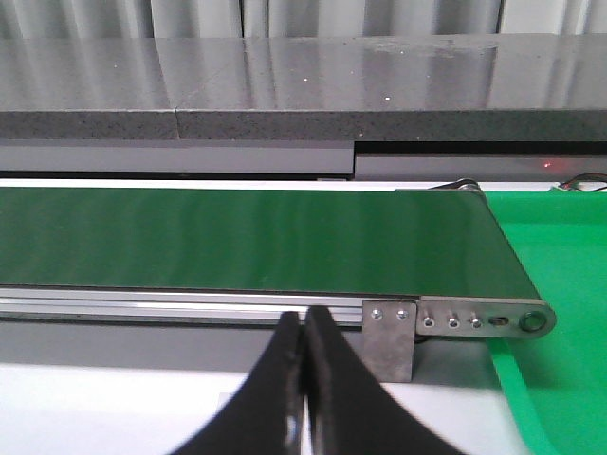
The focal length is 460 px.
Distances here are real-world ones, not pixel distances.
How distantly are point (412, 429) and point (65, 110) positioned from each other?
620 millimetres

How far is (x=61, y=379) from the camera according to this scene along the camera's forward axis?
0.330 m

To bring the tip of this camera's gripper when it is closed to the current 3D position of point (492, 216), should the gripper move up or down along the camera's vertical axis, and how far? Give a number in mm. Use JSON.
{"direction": "up", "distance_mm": 33}

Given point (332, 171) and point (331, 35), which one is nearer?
point (332, 171)

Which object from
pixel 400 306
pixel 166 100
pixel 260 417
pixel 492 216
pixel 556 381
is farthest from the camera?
pixel 166 100

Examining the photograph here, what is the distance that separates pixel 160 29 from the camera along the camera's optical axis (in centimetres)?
109.8

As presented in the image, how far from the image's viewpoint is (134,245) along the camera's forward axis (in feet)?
1.152

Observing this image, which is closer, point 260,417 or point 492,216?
point 260,417

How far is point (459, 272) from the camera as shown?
0.305 m

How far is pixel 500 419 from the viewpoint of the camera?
0.942ft

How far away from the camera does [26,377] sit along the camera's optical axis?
13.05 inches

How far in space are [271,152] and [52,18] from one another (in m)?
0.918

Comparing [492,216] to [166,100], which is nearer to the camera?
[492,216]

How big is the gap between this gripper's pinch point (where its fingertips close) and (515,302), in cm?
20.3

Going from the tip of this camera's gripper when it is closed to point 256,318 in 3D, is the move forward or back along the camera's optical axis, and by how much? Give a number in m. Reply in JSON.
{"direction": "forward", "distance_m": 0.191}

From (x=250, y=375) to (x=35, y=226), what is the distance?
368 mm

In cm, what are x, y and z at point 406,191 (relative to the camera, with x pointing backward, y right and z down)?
(-41.2, 8.8, -2.4)

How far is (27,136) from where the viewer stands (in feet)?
1.962

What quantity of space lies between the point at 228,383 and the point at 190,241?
0.107 m

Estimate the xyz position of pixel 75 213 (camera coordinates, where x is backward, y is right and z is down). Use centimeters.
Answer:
(-39.9, -19.7, -0.3)

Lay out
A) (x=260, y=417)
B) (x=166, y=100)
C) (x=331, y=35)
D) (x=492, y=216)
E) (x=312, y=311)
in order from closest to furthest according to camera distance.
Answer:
(x=260, y=417)
(x=312, y=311)
(x=492, y=216)
(x=166, y=100)
(x=331, y=35)

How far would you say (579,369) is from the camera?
314 millimetres

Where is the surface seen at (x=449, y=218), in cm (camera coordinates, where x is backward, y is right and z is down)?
(-36.9, 11.3, 0.1)

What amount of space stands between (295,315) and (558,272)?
1.232 feet

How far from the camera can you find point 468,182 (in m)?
0.561

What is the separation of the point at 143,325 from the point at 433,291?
8.05 inches

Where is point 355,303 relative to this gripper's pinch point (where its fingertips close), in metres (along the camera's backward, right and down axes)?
(-0.174, 0.030, 0.022)
